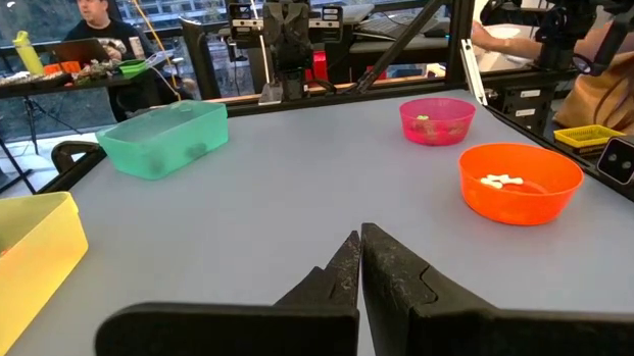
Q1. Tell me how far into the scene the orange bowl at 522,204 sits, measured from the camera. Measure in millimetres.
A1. About 318 mm.

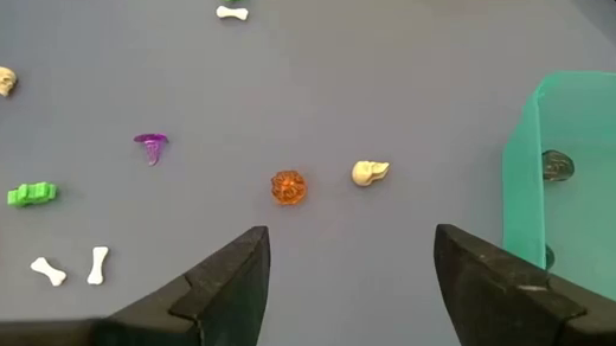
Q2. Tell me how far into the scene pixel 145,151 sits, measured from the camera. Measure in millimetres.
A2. About 290 mm.

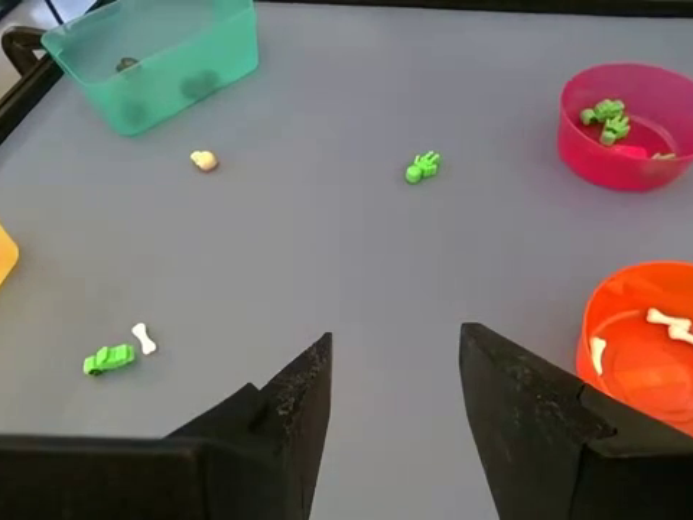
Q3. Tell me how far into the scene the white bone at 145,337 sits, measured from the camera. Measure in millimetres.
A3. About 329 mm.

